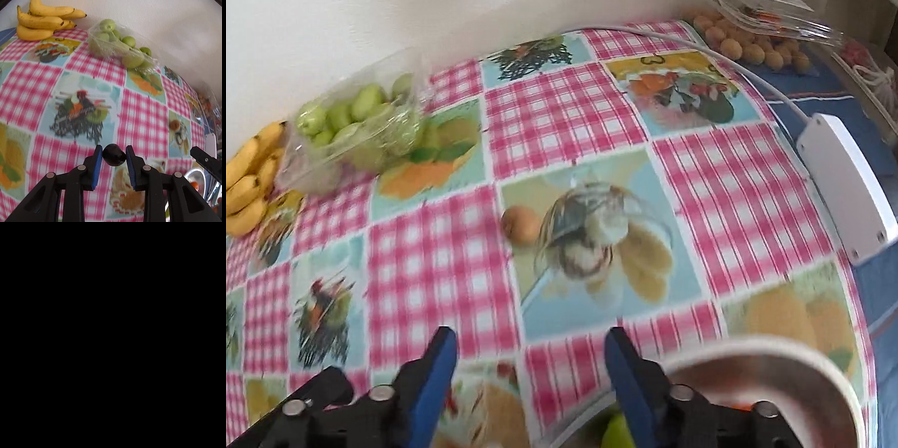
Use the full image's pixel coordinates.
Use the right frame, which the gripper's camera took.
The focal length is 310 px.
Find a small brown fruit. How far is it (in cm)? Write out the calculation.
Position in the image: (522, 222)
Opposite edges: (500, 219), (539, 231)
Size in pixels = sqrt((539 - 500)**2 + (231 - 219)**2) = 41 px
Physical size ~ 2.6 cm
Depth = focal length * physical size / size in pixels = 310 * 2.6 / 41 = 19.7 cm
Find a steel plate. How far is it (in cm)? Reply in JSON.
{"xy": [782, 353], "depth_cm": 11.6}
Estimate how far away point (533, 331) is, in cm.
18.7
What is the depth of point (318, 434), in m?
0.060
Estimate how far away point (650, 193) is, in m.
0.200
